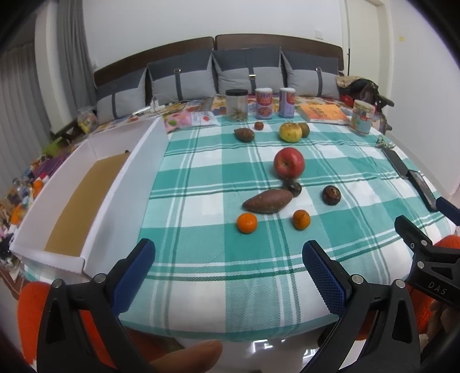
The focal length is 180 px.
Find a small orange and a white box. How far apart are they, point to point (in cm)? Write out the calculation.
Small orange: pixel (246, 222), depth ≈ 26.8 cm
White box: pixel (112, 236), depth ≈ 20.5 cm
Difference across the image ≈ 19.1 cm
Depth difference = 26.8 - 20.5 = 6.3 cm
Distance = √(difference across the image² + depth difference²) = √(19.1² + 6.3²) = 20.1 cm
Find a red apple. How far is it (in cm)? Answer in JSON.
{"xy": [288, 162], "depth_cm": 33.5}
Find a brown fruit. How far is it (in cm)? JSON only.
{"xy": [245, 135], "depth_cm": 48.2}
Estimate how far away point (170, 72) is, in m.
1.16
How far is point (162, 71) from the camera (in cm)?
116.3
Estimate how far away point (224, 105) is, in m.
1.08
